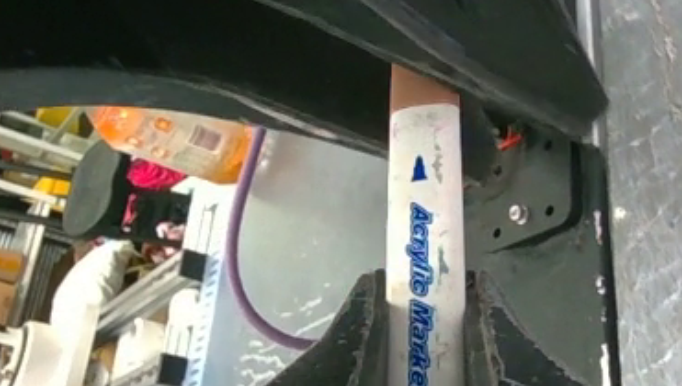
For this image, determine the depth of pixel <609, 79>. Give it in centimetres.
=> 41.3
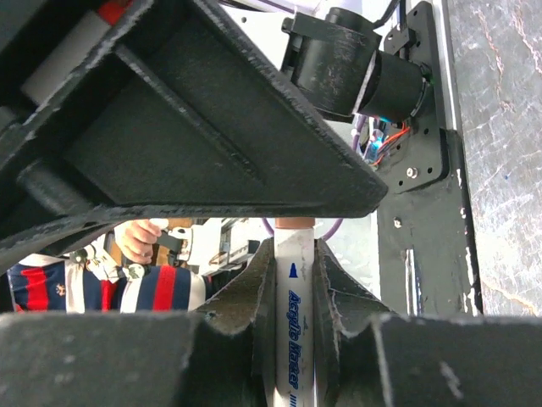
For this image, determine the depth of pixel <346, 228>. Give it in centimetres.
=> 45.9
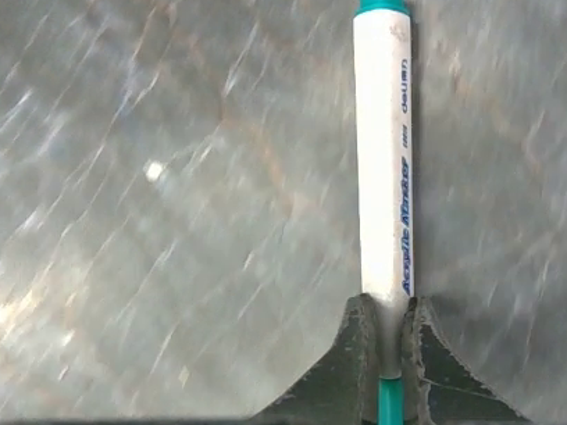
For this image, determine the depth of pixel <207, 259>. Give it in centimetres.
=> 17.3
